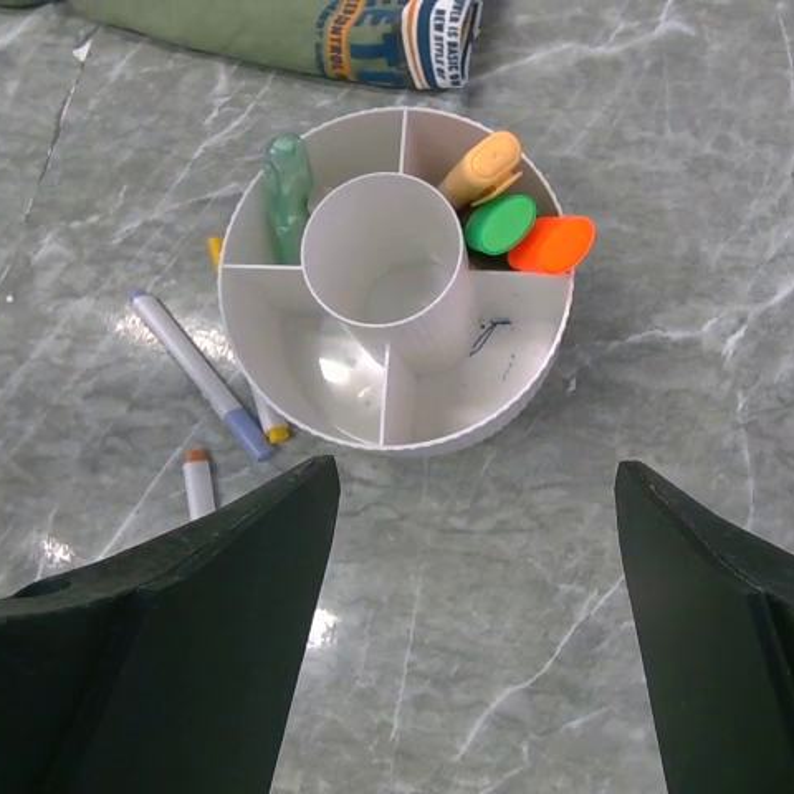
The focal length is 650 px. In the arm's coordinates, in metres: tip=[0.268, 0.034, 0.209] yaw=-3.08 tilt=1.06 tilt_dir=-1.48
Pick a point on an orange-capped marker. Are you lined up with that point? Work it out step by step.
Orange-capped marker: pixel (558, 243)
Where the gripper would land if lowered vertically: (509, 495)
Gap right in the picture ≈ 0.024 m
Gap up in the picture ≈ 0.090 m
Picture right, in the arm's axes = (cos(yaw), sin(yaw)) = (cos(-3.08), sin(-3.08)) = (-0.998, -0.062)
Picture up, in the arm's axes = (-sin(yaw), cos(yaw)) = (0.062, -0.998)
Move = gap right × picture right + gap up × picture up = 0.024 × (-0.998, -0.062) + 0.090 × (0.062, -0.998) = (-0.018, -0.091) m
Target = tip + move = (0.268, 0.034) + (-0.018, -0.091) = (0.250, -0.057) m
Distance to move = √((-0.018)² + (-0.091)²) = 0.093 m
Lined up (within 0.02 m)? 0.093 ≥ 0.02, so no
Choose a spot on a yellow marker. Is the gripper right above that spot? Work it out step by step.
Yellow marker: pixel (485, 172)
Where the gripper would land if lowered vertically: (509, 495)
Gap right in the picture ≈ -0.002 m
Gap up in the picture ≈ 0.109 m
Picture right, in the arm's axes = (cos(yaw), sin(yaw)) = (cos(-3.08), sin(-3.08)) = (-0.998, -0.062)
Picture up, in the arm's axes = (-sin(yaw), cos(yaw)) = (0.062, -0.998)
Move = gap right × picture right + gap up × picture up = -0.002 × (-0.998, -0.062) + 0.109 × (0.062, -0.998) = (0.009, -0.109) m
Target = tip + move = (0.268, 0.034) + (0.009, -0.109) = (0.277, -0.075) m
Distance to move = √(0.009² + (-0.109)²) = 0.109 m
Lined up (within 0.02 m)? 0.109 ≥ 0.02, so no
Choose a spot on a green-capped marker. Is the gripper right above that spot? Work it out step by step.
Green-capped marker: pixel (503, 222)
Where the gripper would land if lowered vertically: (509, 495)
Gap right in the picture ≈ 0.003 m
Gap up in the picture ≈ 0.097 m
Picture right, in the arm's axes = (cos(yaw), sin(yaw)) = (cos(-3.08), sin(-3.08)) = (-0.998, -0.062)
Picture up, in the arm's axes = (-sin(yaw), cos(yaw)) = (0.062, -0.998)
Move = gap right × picture right + gap up × picture up = 0.003 × (-0.998, -0.062) + 0.097 × (0.062, -0.998) = (0.003, -0.097) m
Target = tip + move = (0.268, 0.034) + (0.003, -0.097) = (0.271, -0.063) m
Distance to move = √(0.003² + (-0.097)²) = 0.097 m
Lined up (within 0.02 m)? 0.097 ≥ 0.02, so no
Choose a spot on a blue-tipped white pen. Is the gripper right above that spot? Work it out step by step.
Blue-tipped white pen: pixel (146, 305)
Where the gripper would land if lowered vertically: (509, 495)
Gap right in the picture ≈ -0.201 m
Gap up in the picture ≈ 0.103 m
Picture right, in the arm's axes = (cos(yaw), sin(yaw)) = (cos(-3.08), sin(-3.08)) = (-0.998, -0.062)
Picture up, in the arm's axes = (-sin(yaw), cos(yaw)) = (0.062, -0.998)
Move = gap right × picture right + gap up × picture up = -0.201 × (-0.998, -0.062) + 0.103 × (0.062, -0.998) = (0.207, -0.090) m
Target = tip + move = (0.268, 0.034) + (0.207, -0.090) = (0.475, -0.056) m
Distance to move = √(0.207² + (-0.090)²) = 0.226 m
Lined up (within 0.02 m)? 0.226 ≥ 0.02, so no
